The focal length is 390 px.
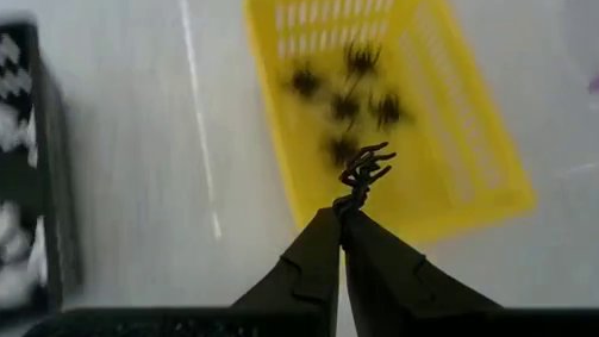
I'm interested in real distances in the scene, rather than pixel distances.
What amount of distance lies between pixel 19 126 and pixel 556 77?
0.352m

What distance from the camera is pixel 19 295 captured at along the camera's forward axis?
0.657 feet

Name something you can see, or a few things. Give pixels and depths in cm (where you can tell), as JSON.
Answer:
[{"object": "black spider", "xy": [362, 168]}, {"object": "yellow basket", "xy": [386, 108], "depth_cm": 24.8}]

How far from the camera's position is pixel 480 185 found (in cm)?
21.0

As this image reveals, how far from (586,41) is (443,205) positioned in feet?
0.583

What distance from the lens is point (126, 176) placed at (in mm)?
233

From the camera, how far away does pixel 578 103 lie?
260 mm

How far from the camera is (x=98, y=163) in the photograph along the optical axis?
235 mm

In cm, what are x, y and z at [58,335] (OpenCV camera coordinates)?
(-2.2, 1.5, 3.6)

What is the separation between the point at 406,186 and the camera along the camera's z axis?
0.233 m

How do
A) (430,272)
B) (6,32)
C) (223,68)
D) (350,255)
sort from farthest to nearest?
(223,68)
(6,32)
(350,255)
(430,272)

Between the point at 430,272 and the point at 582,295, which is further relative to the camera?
the point at 582,295

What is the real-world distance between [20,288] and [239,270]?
0.112 metres

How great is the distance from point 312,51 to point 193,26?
0.281 feet

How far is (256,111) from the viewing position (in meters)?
0.249

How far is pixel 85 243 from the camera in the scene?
0.723 feet

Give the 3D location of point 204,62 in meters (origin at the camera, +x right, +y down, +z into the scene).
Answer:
(-0.064, -0.071, 0.259)
